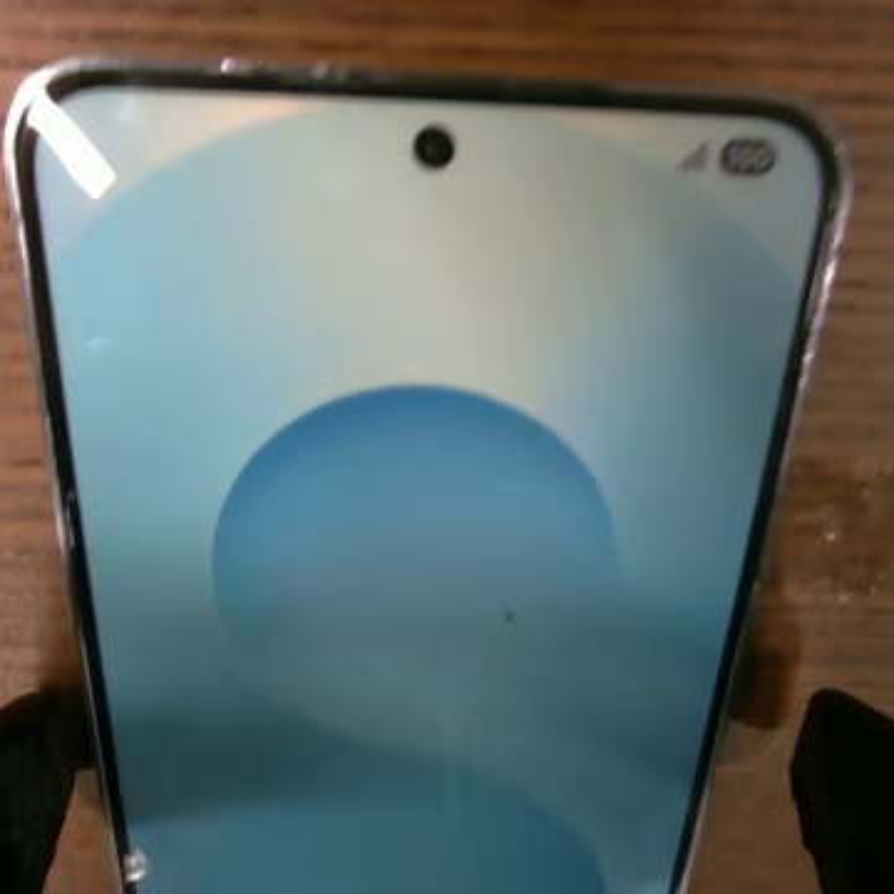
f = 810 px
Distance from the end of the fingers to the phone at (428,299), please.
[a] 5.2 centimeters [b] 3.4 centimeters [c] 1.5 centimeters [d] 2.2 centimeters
[a]

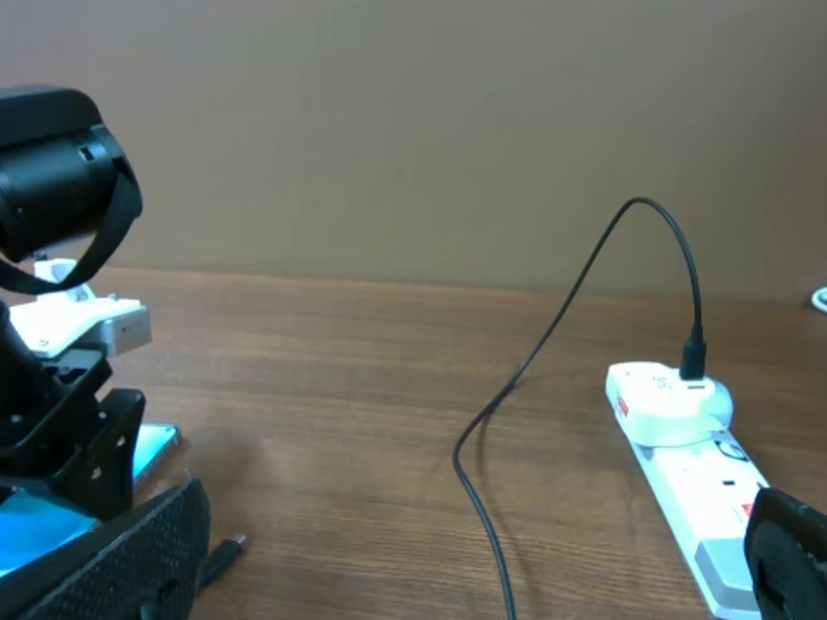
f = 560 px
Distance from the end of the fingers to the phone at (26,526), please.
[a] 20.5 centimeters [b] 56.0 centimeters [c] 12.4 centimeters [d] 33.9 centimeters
[d]

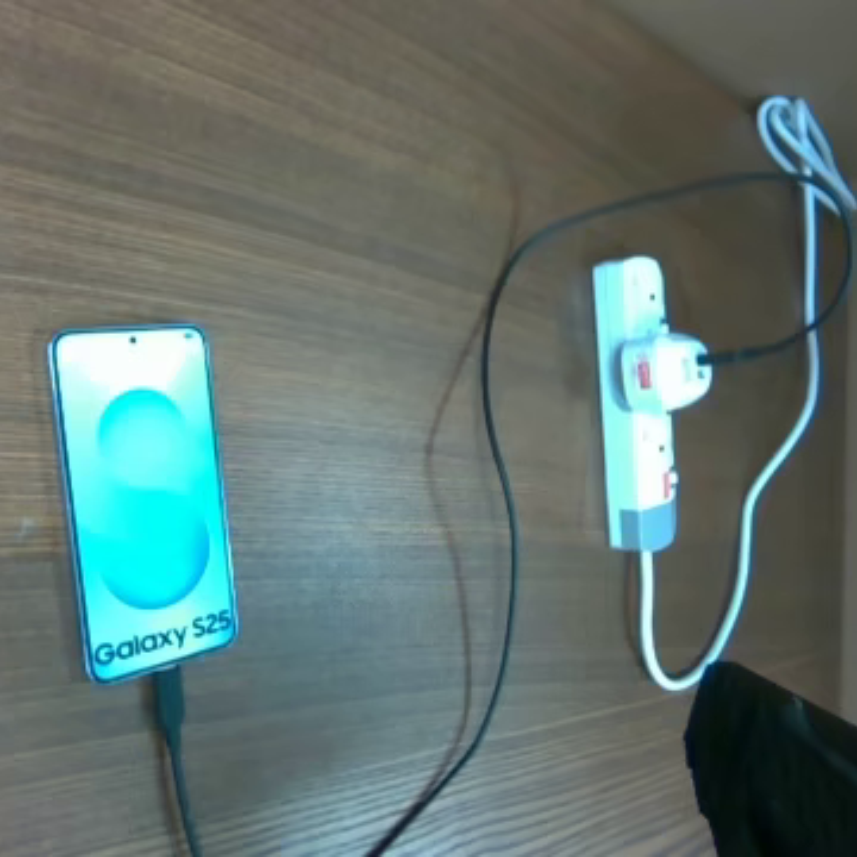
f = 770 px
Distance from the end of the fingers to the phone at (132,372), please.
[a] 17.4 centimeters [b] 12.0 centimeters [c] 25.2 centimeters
[c]

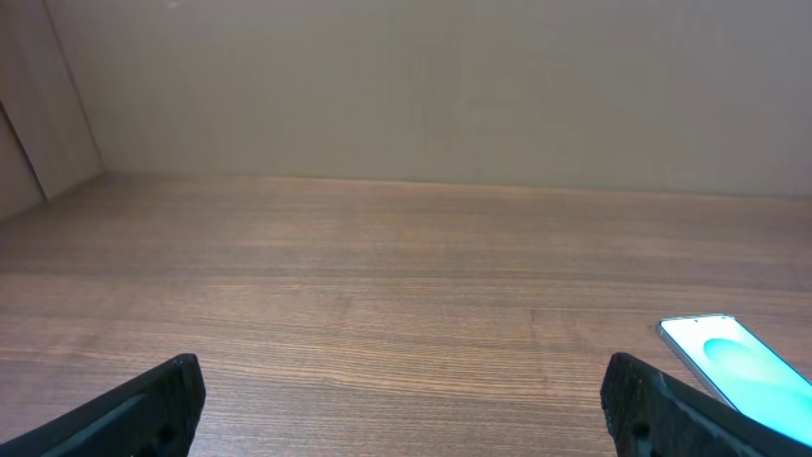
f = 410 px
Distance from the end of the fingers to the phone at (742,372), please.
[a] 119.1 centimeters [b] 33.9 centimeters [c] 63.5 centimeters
[b]

